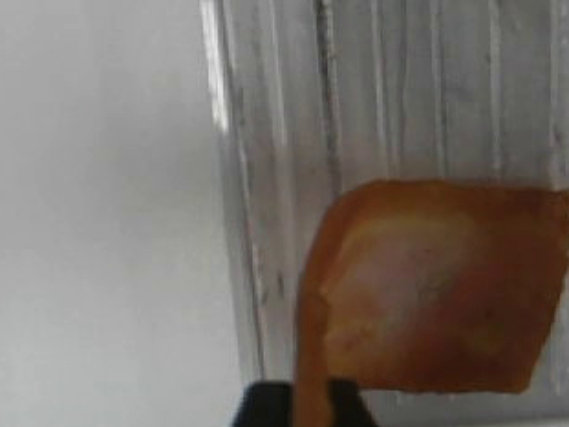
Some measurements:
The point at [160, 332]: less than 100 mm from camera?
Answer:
No.
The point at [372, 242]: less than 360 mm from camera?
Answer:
Yes.
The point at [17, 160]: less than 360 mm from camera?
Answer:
Yes.
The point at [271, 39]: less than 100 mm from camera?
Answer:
No.
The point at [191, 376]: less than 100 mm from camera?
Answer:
No.
